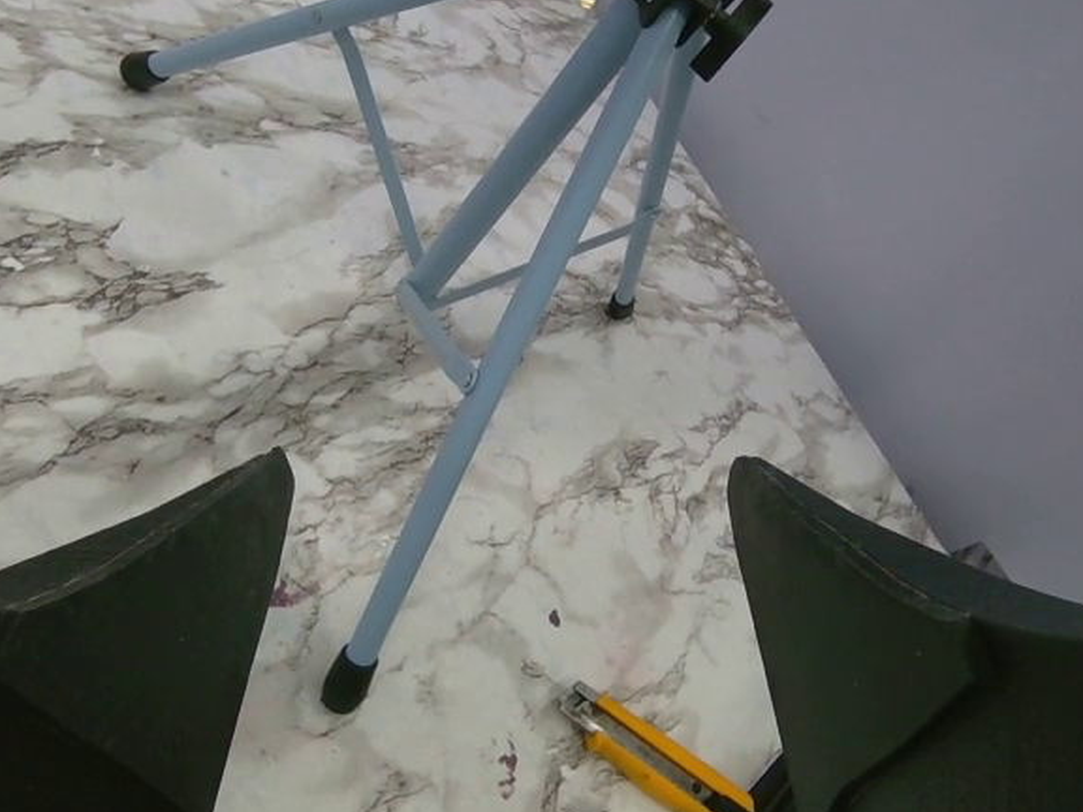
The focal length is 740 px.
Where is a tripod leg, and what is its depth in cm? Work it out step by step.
Pixel: (345, 688)
Edge pixels: (334, 708), (676, 7)
Size in the image = √((676 − 334)² + (708 − 7)²) = 780 px
True size ≈ 30.5 cm
Distance from the camera = focal length × true size / size in the image = 740 × 30.5 / 780 = 28.9 cm
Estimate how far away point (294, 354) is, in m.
0.398
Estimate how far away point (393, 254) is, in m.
0.477
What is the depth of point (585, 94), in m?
0.291
